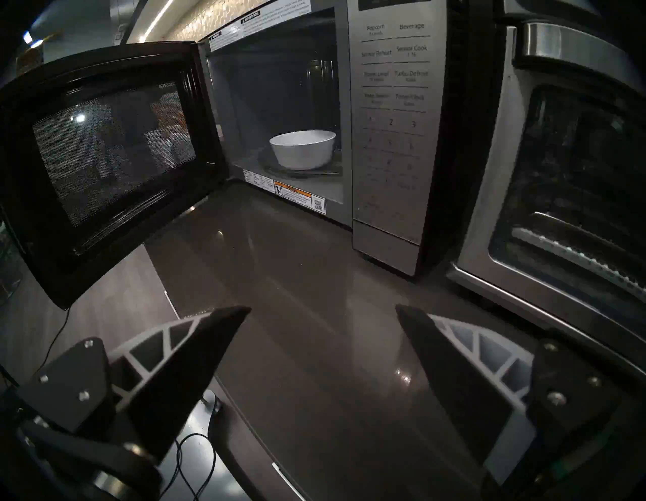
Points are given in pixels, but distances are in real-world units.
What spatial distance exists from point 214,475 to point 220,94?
1111 millimetres

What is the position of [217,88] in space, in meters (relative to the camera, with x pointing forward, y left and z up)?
(0.467, 0.211, 0.321)

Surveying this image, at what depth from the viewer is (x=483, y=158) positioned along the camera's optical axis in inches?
6.36

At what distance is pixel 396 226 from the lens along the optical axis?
0.24 metres

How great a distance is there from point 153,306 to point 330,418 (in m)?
1.70

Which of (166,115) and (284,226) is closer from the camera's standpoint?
(284,226)

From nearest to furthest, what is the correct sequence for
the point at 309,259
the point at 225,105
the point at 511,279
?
1. the point at 511,279
2. the point at 309,259
3. the point at 225,105

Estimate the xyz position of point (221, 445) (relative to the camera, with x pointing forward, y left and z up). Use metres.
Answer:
(0.805, 0.370, -0.757)

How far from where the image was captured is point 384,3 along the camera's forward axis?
149 millimetres

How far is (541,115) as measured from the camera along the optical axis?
0.12 meters

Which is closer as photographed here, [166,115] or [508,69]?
[508,69]

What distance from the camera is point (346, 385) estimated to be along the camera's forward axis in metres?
0.19

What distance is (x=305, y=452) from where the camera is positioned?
15.2cm

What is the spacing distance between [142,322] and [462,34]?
1807 millimetres

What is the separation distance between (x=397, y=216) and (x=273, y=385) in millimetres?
188

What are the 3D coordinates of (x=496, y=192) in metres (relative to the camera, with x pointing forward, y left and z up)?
(0.162, -0.126, 0.038)

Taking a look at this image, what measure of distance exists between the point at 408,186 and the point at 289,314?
16.9 centimetres

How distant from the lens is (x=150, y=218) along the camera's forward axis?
0.46 meters

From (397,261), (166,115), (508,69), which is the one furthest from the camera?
(166,115)

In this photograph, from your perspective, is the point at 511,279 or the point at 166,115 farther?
the point at 166,115

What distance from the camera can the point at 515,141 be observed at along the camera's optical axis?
13.9cm

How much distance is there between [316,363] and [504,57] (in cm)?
26.2

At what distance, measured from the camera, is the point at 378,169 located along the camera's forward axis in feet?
0.74
